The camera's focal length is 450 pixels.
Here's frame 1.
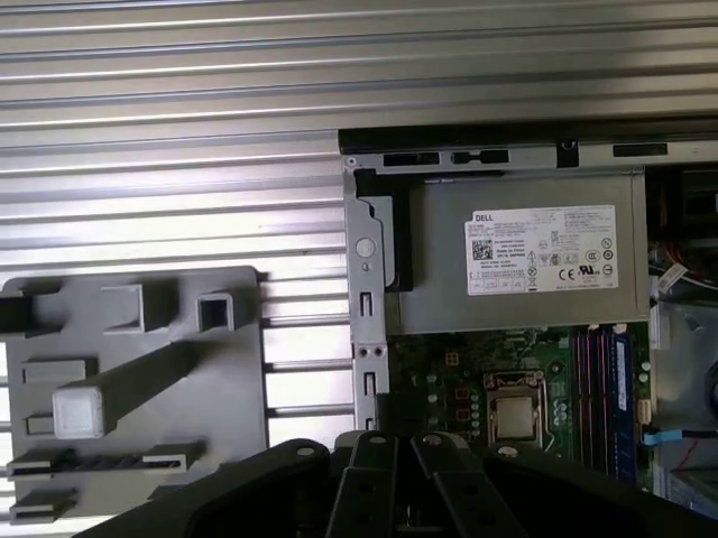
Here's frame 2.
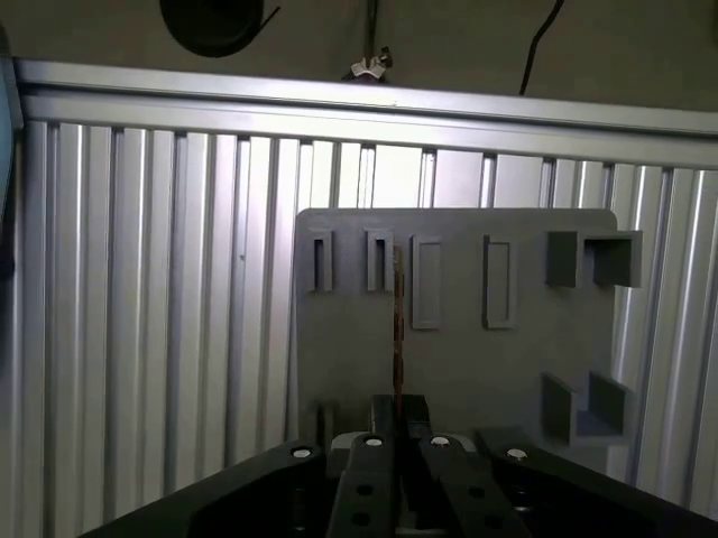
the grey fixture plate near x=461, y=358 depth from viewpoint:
28.5 cm
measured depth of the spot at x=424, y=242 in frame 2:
27.2 cm
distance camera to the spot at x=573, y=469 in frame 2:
10.2 cm
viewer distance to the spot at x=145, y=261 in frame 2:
28.3 cm
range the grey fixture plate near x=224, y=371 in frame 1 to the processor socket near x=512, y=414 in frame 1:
24.4 cm
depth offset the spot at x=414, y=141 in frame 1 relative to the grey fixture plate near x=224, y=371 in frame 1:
-16.4 cm
